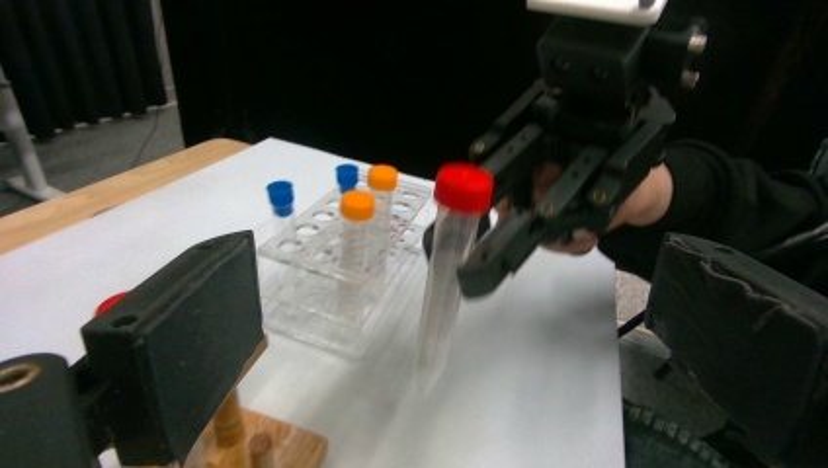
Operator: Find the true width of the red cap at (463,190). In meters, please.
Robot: About 0.020m.
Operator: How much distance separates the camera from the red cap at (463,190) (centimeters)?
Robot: About 15.1cm.
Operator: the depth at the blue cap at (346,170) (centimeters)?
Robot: About 30.4cm.
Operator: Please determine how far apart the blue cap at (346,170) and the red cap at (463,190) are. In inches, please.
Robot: About 6.7in.
